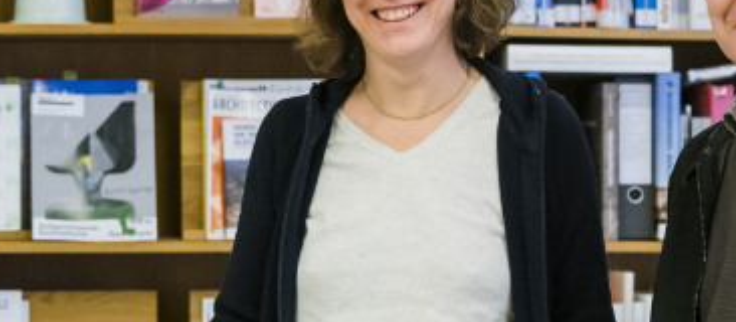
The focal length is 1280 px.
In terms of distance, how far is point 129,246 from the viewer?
8.17 ft

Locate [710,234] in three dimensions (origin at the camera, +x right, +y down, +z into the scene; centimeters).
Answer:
(37, 8, 135)

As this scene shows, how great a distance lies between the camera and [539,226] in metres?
1.45

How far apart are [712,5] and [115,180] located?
1.52 meters

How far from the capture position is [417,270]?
1.44 metres

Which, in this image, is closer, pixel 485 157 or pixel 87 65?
pixel 485 157

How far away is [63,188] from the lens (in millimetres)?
2517

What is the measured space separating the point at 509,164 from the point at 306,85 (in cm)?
111

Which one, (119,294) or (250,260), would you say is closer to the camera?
(250,260)

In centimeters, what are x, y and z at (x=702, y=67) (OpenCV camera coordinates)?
(72, -20, 272)

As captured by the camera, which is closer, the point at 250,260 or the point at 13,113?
the point at 250,260

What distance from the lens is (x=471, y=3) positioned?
5.16 ft

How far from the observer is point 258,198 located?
5.21 feet

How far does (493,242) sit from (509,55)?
971 mm

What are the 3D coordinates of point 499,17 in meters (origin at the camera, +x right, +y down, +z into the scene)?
(0.17, -0.18, 1.60)

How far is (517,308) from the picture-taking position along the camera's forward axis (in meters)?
1.44

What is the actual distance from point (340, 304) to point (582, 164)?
0.33 metres

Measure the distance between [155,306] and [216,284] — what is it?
0.22 m

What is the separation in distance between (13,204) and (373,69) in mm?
1197

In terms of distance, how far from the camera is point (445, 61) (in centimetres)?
155

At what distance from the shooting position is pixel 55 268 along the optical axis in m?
2.76
